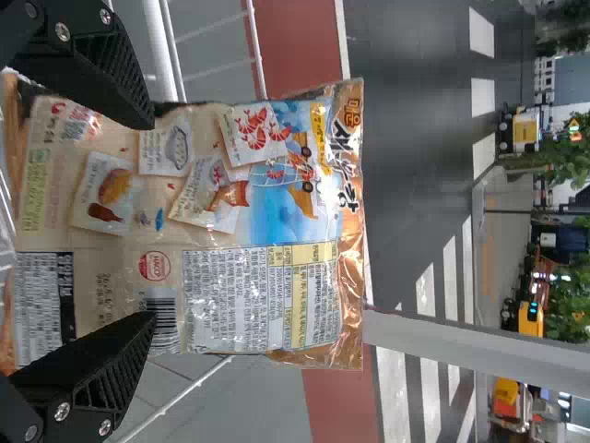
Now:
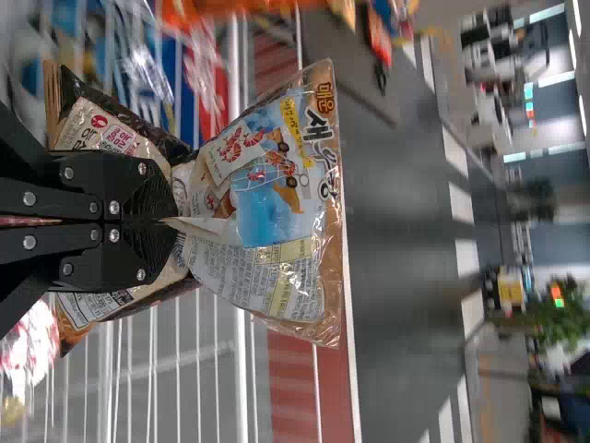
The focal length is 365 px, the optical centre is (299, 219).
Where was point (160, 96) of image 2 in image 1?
out of view
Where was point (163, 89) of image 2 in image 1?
out of view
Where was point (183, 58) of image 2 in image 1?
out of view
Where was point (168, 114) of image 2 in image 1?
out of view
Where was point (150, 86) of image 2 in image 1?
out of view
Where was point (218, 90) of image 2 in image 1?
out of view
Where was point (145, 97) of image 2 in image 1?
out of view
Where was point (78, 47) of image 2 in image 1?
out of view
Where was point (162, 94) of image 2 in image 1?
out of view
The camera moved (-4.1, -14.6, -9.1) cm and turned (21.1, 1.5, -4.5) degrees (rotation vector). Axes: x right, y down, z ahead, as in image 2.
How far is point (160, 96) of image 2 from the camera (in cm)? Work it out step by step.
Same point in image 1: out of view, so can't triangulate
Estimated depth ~ 39.5 cm
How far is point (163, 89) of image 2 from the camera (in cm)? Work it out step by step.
Same point in image 1: out of view, so can't triangulate
Estimated depth ~ 39.5 cm
